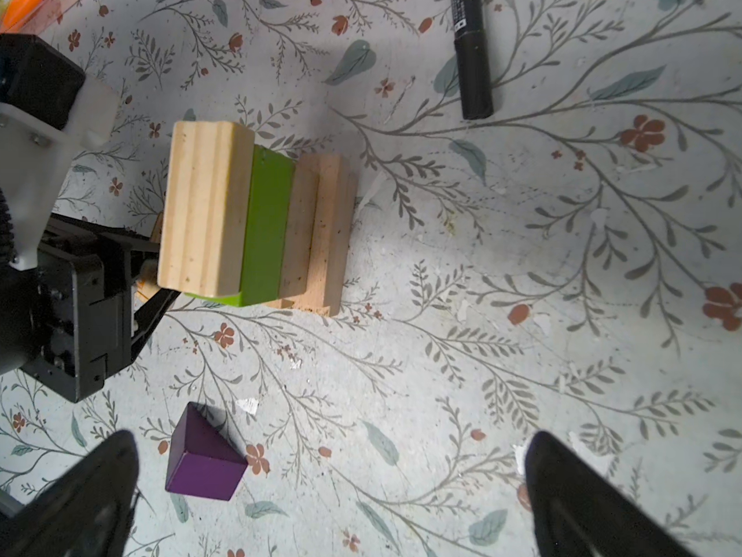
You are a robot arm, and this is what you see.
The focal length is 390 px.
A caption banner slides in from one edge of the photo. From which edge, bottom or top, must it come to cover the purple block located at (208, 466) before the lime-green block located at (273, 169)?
bottom
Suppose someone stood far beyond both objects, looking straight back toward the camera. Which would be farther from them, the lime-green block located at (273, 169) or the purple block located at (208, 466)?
the lime-green block
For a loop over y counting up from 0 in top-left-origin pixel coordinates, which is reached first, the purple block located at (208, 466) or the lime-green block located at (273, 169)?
the lime-green block
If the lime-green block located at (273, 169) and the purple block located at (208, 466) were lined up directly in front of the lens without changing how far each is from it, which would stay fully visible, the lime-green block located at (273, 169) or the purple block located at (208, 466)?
the lime-green block
